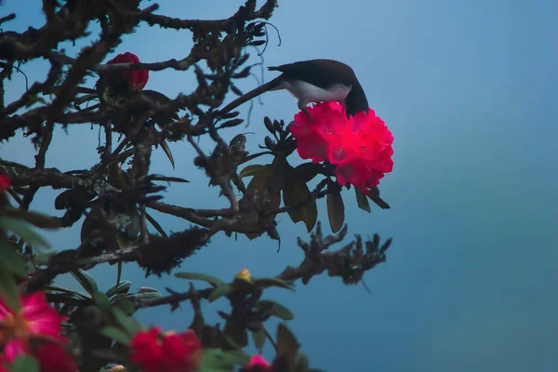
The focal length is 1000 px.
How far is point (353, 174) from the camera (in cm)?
113.1
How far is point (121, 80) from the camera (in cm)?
119.2
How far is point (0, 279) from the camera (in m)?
0.809
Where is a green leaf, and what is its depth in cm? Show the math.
Position in the image: (299, 197)
Edge pixels: (289, 182), (312, 228)
Apparent size = sqrt((312 - 289)^2 + (228 - 182)^2) = 51 px
Physical size: about 6.0 cm
Distance = focal length * physical size / apparent size = 1000 * 6.0 / 51 = 117.6 cm
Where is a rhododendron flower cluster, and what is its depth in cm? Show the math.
Position in the image: (345, 143)
Edge pixels: (295, 116), (392, 167)
Apparent size = sqrt((392 - 295)^2 + (167 - 116)^2) = 110 px
Physical size: about 12.5 cm
Distance = focal length * physical size / apparent size = 1000 * 12.5 / 110 = 113.6 cm
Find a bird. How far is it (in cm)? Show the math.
Position in the image: (312, 86)
Edge pixels: (219, 112), (361, 86)
Apparent size = sqrt((361 - 219)^2 + (112 - 86)^2) = 144 px
Physical size: about 17.4 cm
Distance = focal length * physical size / apparent size = 1000 * 17.4 / 144 = 120.8 cm
